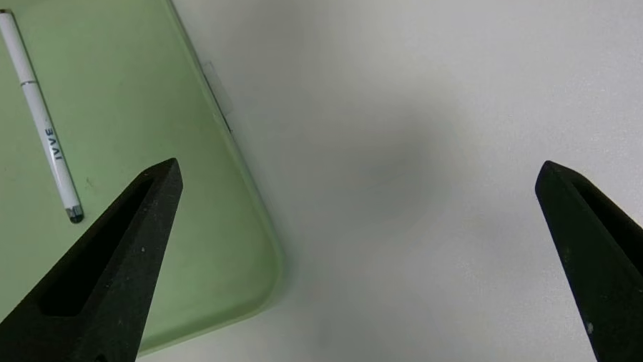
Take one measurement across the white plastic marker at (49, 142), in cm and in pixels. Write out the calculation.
True size ≈ 13.9 cm
Opposite edges: (1, 9), (78, 221)
Size in pixels = √((78 - 1)² + (221 - 9)²) = 226 px
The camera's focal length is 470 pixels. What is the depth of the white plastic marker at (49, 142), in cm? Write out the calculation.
Distance = focal length × true size / size in pixels = 470 × 13.9 / 226 = 28.9 cm
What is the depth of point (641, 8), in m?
0.198
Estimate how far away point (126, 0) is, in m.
0.267
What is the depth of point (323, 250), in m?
0.258
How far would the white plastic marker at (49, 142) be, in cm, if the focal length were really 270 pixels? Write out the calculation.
Distance = focal length × true size / size in pixels = 270 × 13.9 / 226 = 16.6 cm
